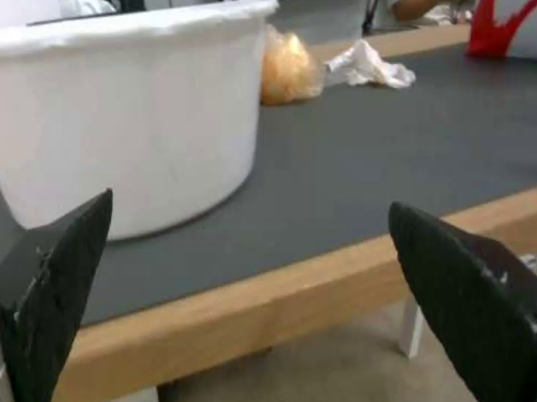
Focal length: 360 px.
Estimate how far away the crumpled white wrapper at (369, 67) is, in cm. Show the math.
Physical span: about 5.1 cm
Endpoints: (369, 83), (370, 45)
Span in the image = sqrt((370 - 369)^2 + (83 - 45)^2) = 38 px
Distance from the camera = focal length * physical span / span in the image = 360 * 5.1 / 38 = 48.3 cm
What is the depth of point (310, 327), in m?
0.200
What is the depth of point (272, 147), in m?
0.327
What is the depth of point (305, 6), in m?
2.967
